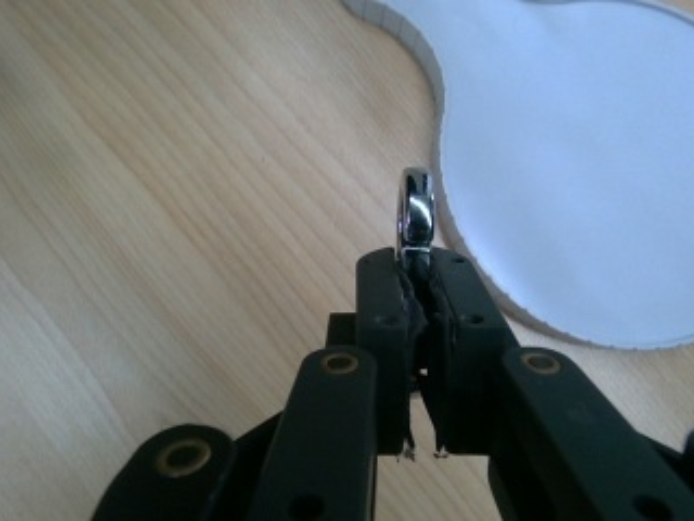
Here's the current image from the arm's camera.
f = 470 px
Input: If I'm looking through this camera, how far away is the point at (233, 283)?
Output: 21 centimeters
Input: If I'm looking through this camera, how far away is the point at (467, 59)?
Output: 22 centimeters
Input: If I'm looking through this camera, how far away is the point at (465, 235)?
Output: 20 centimeters
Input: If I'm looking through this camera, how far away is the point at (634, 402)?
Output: 20 centimeters
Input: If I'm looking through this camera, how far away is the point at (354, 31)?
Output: 23 centimeters
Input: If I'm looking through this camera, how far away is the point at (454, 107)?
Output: 21 centimeters
